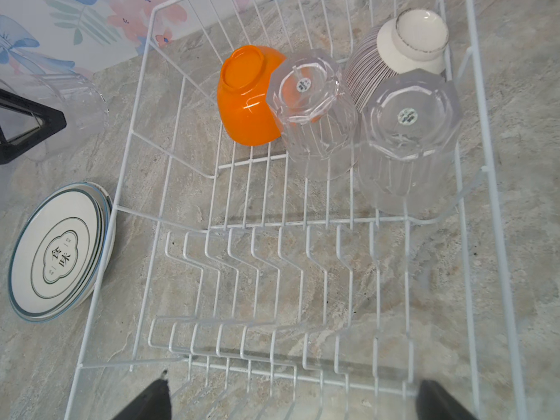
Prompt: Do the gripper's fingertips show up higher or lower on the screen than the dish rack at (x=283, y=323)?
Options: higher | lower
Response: lower

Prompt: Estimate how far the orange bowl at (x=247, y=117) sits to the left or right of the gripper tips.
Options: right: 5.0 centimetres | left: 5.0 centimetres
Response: left: 5.0 centimetres

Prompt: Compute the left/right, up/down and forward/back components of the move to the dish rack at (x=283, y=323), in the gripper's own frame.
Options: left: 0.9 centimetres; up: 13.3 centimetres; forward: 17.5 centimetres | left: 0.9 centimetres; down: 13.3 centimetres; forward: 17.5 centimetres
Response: left: 0.9 centimetres; down: 13.3 centimetres; forward: 17.5 centimetres

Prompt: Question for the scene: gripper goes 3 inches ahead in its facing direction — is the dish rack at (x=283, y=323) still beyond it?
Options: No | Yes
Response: Yes

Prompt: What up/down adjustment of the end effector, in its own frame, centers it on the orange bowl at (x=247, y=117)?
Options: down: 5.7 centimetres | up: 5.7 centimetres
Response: up: 5.7 centimetres

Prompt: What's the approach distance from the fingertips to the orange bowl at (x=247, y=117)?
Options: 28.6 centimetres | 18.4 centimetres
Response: 28.6 centimetres

